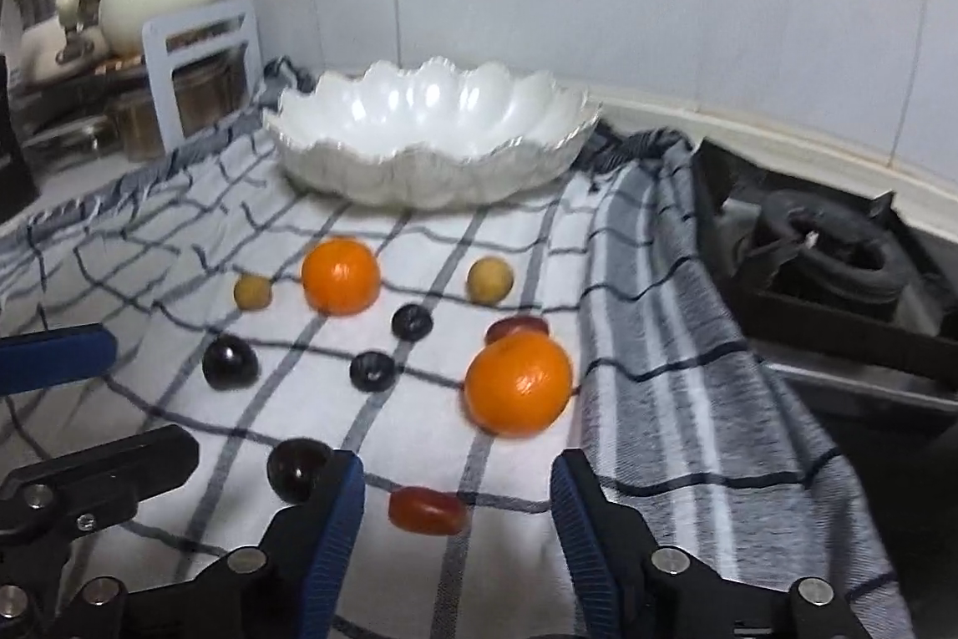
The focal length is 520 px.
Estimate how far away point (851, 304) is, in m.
0.237
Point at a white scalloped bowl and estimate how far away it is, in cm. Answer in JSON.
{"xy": [423, 119], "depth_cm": 50.3}
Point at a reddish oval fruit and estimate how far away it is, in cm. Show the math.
Pixel: (423, 512)
Edge pixels: (388, 505), (468, 518)
Apparent size = sqrt((468 - 388)^2 + (518 - 505)^2) = 81 px
True size ≈ 3.1 cm
Distance = focal length * true size / apparent size = 520 * 3.1 / 81 = 19.9 cm
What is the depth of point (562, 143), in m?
0.333
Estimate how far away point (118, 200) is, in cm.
42.1
